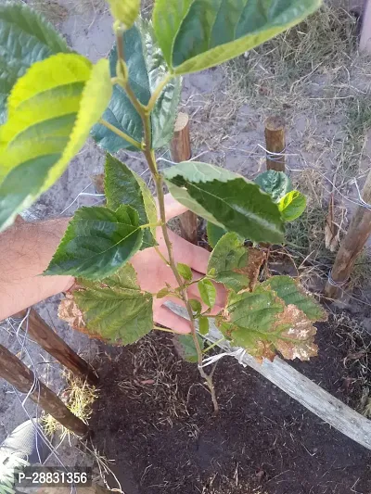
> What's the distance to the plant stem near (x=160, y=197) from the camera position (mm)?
Looks like 801 mm.
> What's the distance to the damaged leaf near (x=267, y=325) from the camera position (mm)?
Looks like 1032 mm.
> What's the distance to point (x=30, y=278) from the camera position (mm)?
Looks like 1097 mm.
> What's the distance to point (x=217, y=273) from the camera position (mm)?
Looks like 996 mm.
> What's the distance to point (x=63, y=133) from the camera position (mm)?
Looks like 652 mm.
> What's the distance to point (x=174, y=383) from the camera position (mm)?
Looks like 1483 mm.
